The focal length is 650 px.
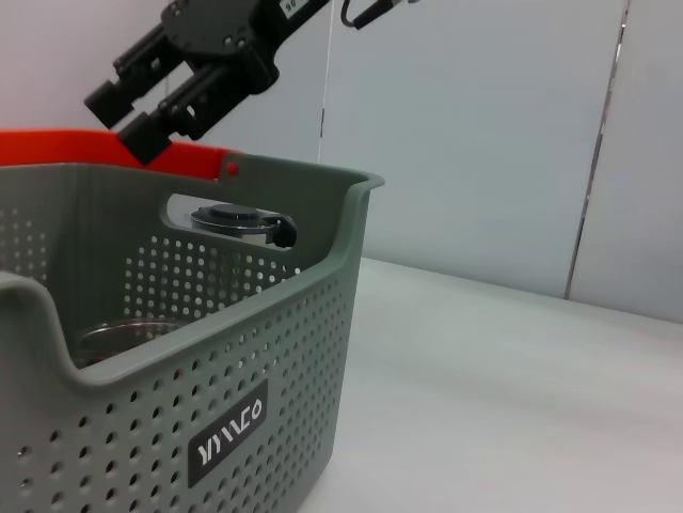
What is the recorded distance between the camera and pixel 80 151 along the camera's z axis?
0.476m

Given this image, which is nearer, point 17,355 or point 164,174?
point 17,355

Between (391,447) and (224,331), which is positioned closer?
(224,331)

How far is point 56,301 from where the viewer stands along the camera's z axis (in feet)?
1.589

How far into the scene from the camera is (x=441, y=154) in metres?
0.902

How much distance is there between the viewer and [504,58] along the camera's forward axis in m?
0.842

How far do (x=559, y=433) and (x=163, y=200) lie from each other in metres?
0.347

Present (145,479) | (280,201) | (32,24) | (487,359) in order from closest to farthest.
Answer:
1. (145,479)
2. (280,201)
3. (487,359)
4. (32,24)

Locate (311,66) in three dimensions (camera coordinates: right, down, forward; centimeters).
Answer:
(-3.4, -28.2, 94.8)

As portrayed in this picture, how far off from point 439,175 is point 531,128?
0.136 metres

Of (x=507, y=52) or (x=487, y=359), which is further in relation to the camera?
(x=507, y=52)

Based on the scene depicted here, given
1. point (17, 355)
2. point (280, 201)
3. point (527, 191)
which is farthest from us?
point (527, 191)

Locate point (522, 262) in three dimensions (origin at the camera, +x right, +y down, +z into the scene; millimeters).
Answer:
(254, 2, 882)

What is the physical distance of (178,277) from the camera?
1.598 feet

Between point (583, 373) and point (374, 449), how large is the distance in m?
0.268

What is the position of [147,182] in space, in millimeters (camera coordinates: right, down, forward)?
(-137, -58, 481)

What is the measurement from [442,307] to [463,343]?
0.115 metres

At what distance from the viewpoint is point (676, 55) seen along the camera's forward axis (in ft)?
2.494

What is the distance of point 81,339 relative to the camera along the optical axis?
38.0 cm

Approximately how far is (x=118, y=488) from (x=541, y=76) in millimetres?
762

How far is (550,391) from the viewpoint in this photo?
1.883 feet

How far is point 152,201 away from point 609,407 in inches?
16.14

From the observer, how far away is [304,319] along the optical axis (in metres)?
0.319
